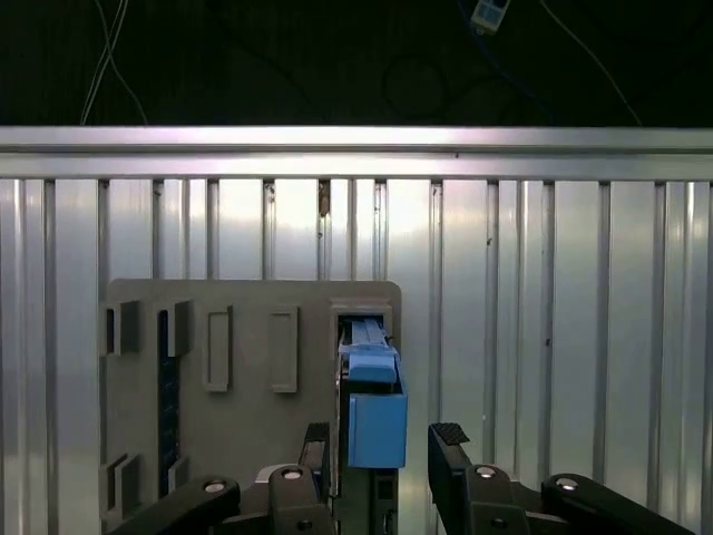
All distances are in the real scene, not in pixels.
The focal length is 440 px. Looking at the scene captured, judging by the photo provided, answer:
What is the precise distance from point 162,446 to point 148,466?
3.9 cm

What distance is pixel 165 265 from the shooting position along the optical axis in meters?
0.318

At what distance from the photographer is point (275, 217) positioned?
1.039 feet

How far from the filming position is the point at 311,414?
308 millimetres

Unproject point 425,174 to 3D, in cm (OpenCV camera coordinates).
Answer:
(5.0, -6.9, 31.3)

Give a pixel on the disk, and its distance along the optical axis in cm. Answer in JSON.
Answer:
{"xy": [374, 417], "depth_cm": 15.7}

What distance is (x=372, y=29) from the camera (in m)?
1.128

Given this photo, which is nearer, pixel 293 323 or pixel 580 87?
pixel 293 323

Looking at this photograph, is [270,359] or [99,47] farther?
[99,47]

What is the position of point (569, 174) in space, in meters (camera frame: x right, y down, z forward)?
(0.153, -0.069, 0.310)

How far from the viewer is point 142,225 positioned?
317mm

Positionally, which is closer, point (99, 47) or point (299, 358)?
point (299, 358)

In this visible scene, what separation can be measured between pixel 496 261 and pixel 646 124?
1.115 metres

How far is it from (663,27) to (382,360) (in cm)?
141.4

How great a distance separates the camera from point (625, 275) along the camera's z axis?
312mm

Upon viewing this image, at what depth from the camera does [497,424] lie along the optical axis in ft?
1.036

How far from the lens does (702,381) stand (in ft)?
1.025

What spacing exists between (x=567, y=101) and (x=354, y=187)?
3.455ft
